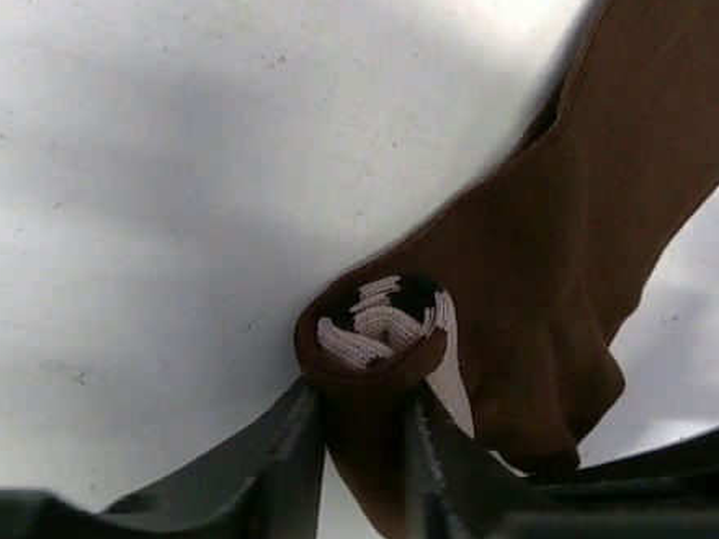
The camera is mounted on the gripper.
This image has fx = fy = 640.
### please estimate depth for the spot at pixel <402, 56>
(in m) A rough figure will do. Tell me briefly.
Approximately 0.14 metres.

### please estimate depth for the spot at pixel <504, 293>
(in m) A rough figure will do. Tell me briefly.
Approximately 0.17 metres.

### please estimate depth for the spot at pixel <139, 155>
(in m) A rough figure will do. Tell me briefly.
Approximately 0.12 metres.

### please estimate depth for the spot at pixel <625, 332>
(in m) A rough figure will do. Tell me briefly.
Approximately 0.21 metres.

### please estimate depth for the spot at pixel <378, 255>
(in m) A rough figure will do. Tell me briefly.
Approximately 0.15 metres.

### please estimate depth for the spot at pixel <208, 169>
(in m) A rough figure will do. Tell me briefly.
Approximately 0.12 metres.

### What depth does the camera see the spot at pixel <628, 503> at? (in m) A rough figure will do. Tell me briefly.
About 0.16 metres.

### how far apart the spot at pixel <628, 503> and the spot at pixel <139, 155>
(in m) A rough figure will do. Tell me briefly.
~0.14 metres

